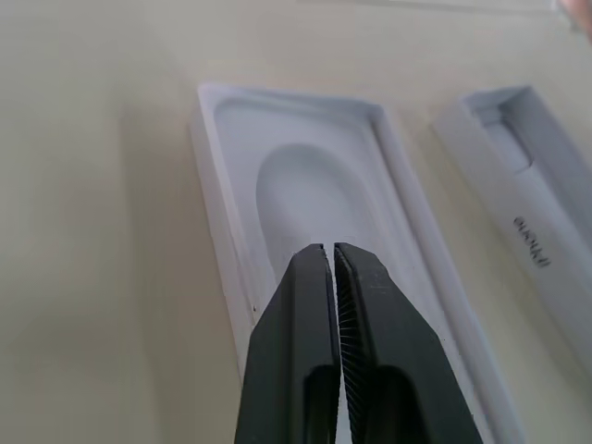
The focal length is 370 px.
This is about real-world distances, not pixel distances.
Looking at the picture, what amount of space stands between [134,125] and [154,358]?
79 mm

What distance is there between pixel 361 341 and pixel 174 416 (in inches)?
2.55

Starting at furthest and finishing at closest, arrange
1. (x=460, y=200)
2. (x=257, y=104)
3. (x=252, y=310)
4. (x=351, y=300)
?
(x=460, y=200), (x=257, y=104), (x=252, y=310), (x=351, y=300)

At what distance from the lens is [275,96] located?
0.495 ft

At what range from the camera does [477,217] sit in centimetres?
19.6

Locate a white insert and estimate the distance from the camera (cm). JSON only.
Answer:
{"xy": [304, 184], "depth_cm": 15.1}

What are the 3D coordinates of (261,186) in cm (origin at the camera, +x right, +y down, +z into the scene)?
(-1.3, -1.4, 13.7)

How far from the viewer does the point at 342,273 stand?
3.17 inches

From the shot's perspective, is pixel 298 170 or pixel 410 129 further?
pixel 410 129

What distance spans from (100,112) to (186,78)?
0.120ft

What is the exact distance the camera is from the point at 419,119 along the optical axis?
21.0cm

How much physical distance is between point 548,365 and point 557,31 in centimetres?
38.4

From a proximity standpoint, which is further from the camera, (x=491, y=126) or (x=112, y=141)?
(x=491, y=126)

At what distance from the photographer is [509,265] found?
0.193 m

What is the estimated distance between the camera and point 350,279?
7.5 centimetres

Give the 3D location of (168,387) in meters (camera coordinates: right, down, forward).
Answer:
(-0.035, 0.045, 0.100)

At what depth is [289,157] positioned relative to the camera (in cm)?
15.1

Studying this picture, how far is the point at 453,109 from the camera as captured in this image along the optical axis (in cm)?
21.0
